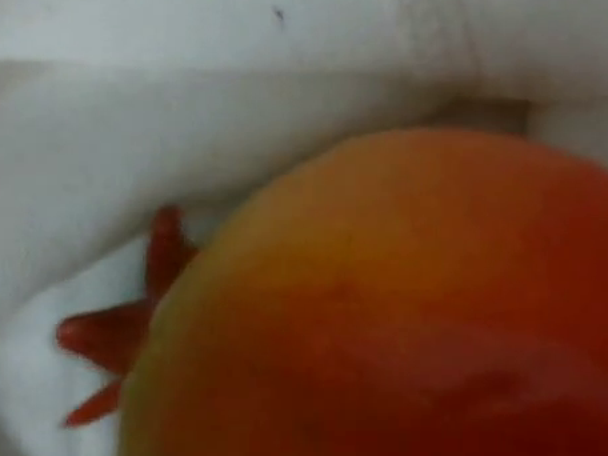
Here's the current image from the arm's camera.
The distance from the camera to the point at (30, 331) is 6 in.
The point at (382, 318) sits 4 in from the camera.
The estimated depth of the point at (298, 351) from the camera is 4 in.
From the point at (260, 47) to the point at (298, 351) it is 2 in.
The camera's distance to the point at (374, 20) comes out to 6 in.
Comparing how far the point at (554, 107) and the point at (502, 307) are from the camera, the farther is the point at (554, 107).
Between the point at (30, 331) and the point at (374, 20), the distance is 2 in.
